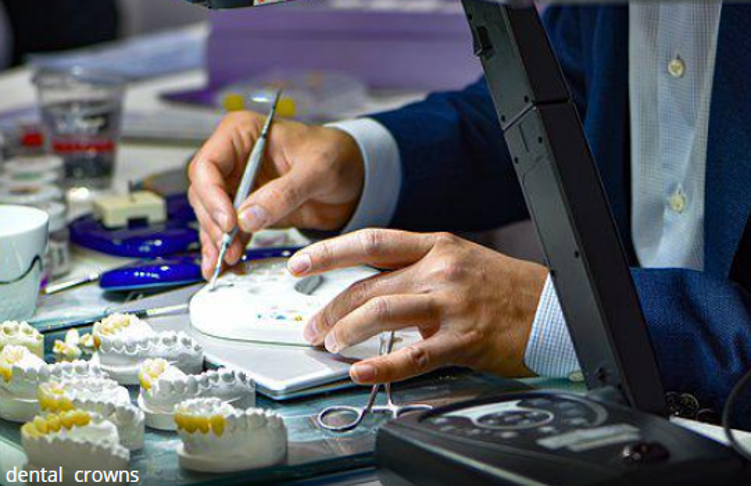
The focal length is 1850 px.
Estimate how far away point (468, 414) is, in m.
1.012
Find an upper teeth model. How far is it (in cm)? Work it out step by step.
Pixel: (185, 388)
Edge pixels: (139, 395), (254, 386)
Apparent size = √((254 - 139)² + (395 - 386)²) = 115 px
Physical size ≈ 6.7 cm
Distance = focal length · physical size / apparent size = 1850 · 6.7 / 115 = 107.8 cm
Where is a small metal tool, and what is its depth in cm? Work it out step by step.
Pixel: (246, 185)
Edge pixels: (210, 289), (279, 90)
Apparent size = √((279 - 210)² + (289 - 90)²) = 211 px
Physical size ≈ 15.2 cm
Distance = focal length · physical size / apparent size = 1850 · 15.2 / 211 = 133.3 cm
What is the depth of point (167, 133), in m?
1.808
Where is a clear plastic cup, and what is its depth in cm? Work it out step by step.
Pixel: (82, 122)
Edge pixels: (72, 68), (95, 189)
Apparent size = √((95 - 72)² + (189 - 68)²) = 123 px
Physical size ≈ 10.8 cm
Distance = focal length · physical size / apparent size = 1850 · 10.8 / 123 = 162.4 cm
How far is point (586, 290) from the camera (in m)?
1.014
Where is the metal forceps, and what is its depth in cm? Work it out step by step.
Pixel: (371, 401)
Edge pixels: (331, 431), (394, 339)
Apparent size = √((394 - 331)² + (431 - 339)²) = 112 px
Physical size ≈ 6.6 cm
Distance = focal length · physical size / apparent size = 1850 · 6.6 / 112 = 109.0 cm
